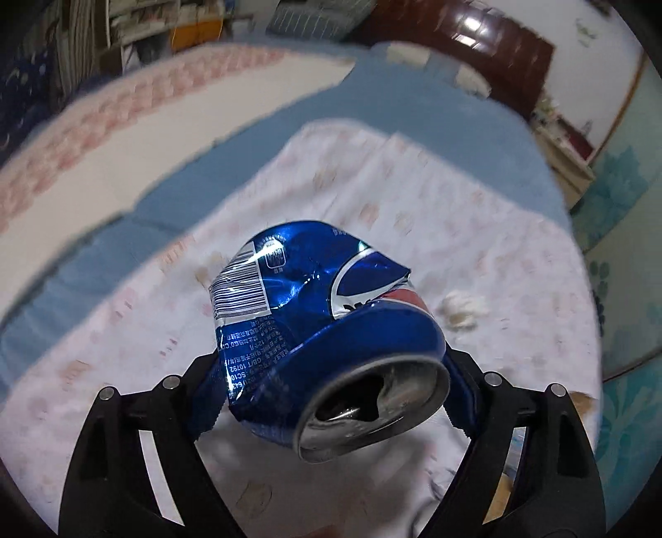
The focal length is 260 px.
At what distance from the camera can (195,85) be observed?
1.492ft

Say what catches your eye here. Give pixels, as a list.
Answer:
- crushed can [327, 331]

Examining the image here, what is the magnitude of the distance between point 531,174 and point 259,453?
2.256 ft

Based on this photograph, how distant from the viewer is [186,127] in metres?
0.330

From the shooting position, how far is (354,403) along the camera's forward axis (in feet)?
0.247

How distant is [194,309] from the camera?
16.8 centimetres

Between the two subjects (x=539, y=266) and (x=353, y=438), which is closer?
(x=353, y=438)

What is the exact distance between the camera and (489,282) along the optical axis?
23.4cm

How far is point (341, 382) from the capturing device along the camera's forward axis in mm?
65

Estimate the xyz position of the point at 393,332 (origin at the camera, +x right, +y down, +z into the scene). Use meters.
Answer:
(0.019, 0.020, 0.072)

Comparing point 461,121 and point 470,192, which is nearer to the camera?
point 470,192

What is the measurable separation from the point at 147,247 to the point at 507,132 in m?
0.933

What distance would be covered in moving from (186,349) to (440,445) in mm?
195

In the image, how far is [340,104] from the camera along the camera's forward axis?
1.436 feet

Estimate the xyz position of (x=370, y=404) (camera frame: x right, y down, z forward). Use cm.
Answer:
(1.3, 4.7, 7.6)

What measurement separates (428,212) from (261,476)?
29.7 centimetres

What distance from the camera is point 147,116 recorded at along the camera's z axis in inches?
13.85

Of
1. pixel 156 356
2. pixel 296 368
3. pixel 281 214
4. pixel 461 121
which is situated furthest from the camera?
pixel 461 121
